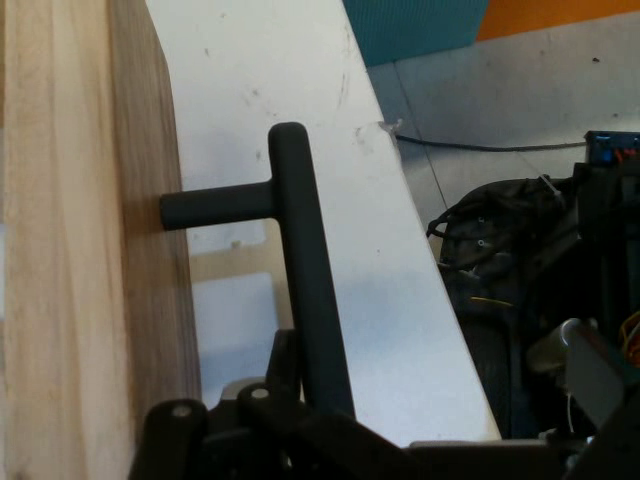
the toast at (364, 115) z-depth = not visible
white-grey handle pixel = not in frame
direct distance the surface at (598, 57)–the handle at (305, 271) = 96 cm
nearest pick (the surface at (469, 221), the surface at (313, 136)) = the surface at (313, 136)
